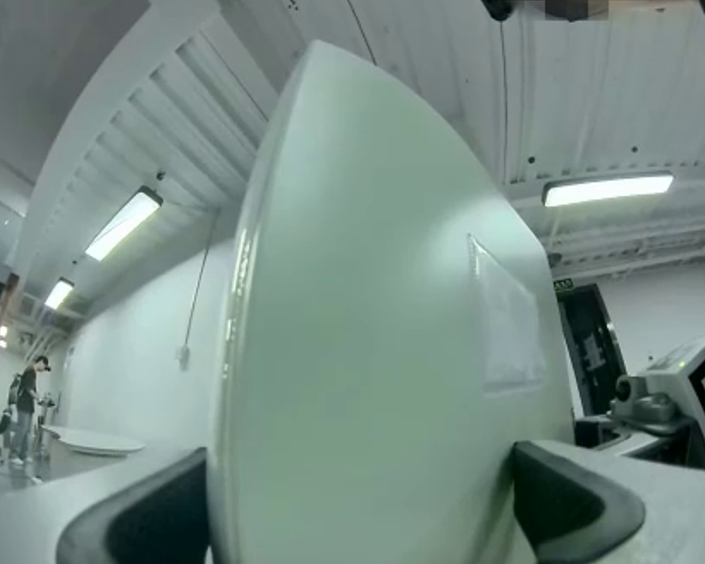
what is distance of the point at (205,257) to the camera 200.6 cm
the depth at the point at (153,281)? 231.2 cm
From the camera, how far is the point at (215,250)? 197.7 cm
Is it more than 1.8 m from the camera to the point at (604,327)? yes
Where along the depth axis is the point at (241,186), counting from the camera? 211.6 cm
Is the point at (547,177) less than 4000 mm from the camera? yes
